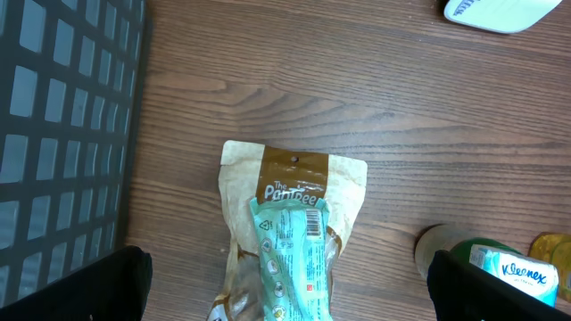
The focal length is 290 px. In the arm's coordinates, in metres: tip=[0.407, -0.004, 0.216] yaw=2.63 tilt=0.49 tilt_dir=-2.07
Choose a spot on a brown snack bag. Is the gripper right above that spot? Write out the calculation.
Brown snack bag: at (270, 174)
Where the gripper would land: (286, 203)
Gap right in the picture ≈ -0.015 m
Gap up in the picture ≈ 0.027 m
Picture right, in the arm's axes = (cos(yaw), sin(yaw)) = (cos(2.63), sin(2.63)) = (-0.872, 0.490)
Picture up, in the arm's axes = (-sin(yaw), cos(yaw)) = (-0.490, -0.872)
Move = gap right × picture right + gap up × picture up = -0.015 × (-0.872, 0.490) + 0.027 × (-0.490, -0.872) = (0.000, -0.031) m
Target = tip + move = (0.407, -0.004) + (0.000, -0.031) = (0.407, -0.035) m
Distance to move = √(0.000² + (-0.031)²) = 0.031 m
Lined up (within 0.02 m)? 0.031 ≥ 0.02, so no
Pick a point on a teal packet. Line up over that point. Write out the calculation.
Teal packet: at (290, 222)
Where the gripper would land: (286, 203)
Gap right in the picture ≈ 0.004 m
Gap up in the picture ≈ -0.016 m
Picture right, in the arm's axes = (cos(yaw), sin(yaw)) = (cos(2.63), sin(2.63)) = (-0.872, 0.490)
Picture up, in the arm's axes = (-sin(yaw), cos(yaw)) = (-0.490, -0.872)
Move = gap right × picture right + gap up × picture up = 0.004 × (-0.872, 0.490) + (-0.016) × (-0.490, -0.872) = (0.004, 0.016) m
Target = tip + move = (0.407, -0.004) + (0.004, 0.016) = (0.411, 0.012) m
Distance to move = √(0.004² + 0.016²) = 0.016 m
Lined up before the move (within 0.02 m)? 0.016 < 0.02, so yes
